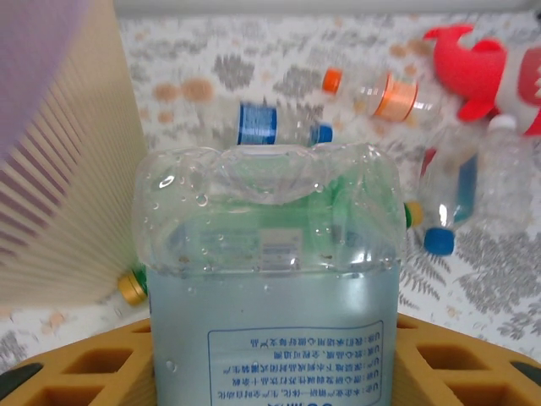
What is the length of the bottle at [387, 96] at its widest or tallest, whichever is longer in cm? Answer: 15.6
Would you mind estimating how wide the bottle at [387, 96] is in cm? Answer: 5.3
Tell me the distance from the camera to the white cap at [504, 120]. Give it in cm. Answer: 43.3
